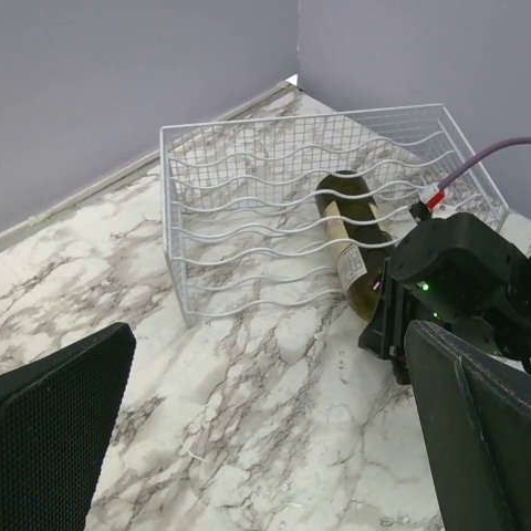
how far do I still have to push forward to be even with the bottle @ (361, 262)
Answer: Roughly 270 mm ahead of the tips.
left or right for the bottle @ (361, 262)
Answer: Hmm, right.
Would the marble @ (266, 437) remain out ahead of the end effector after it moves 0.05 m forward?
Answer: yes
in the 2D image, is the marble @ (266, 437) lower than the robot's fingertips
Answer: Yes.
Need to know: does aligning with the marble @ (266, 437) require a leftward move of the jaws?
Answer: yes
